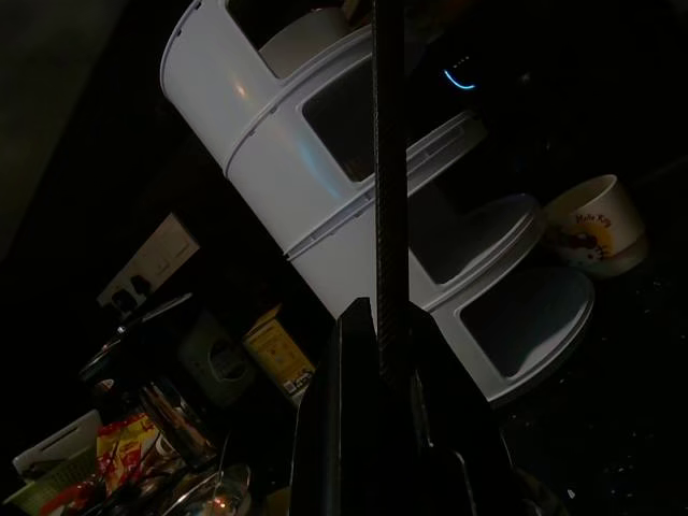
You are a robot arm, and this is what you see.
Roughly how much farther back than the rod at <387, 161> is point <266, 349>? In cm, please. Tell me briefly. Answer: Approximately 60.2 centimetres.
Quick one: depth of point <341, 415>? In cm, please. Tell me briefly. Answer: 6.5 centimetres from the camera.
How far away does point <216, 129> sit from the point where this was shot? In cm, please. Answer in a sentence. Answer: The depth is 39.2 centimetres.
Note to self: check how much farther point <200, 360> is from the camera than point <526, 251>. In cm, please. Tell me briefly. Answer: 24.9 centimetres farther.
